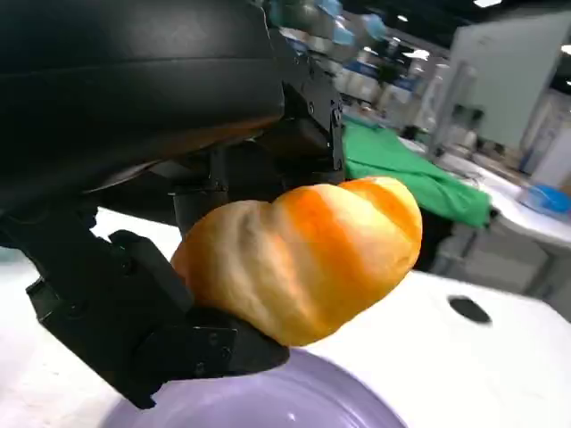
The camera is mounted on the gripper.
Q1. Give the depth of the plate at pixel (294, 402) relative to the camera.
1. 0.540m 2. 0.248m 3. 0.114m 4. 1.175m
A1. 2

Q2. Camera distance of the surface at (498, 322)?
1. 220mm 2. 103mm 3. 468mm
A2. 3

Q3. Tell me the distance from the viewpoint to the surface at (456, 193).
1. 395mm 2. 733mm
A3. 2

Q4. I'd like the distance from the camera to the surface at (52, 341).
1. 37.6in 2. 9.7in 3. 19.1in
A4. 2

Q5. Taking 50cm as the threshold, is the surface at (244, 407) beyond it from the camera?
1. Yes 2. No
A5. 2

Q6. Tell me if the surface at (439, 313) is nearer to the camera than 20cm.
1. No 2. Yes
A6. 1

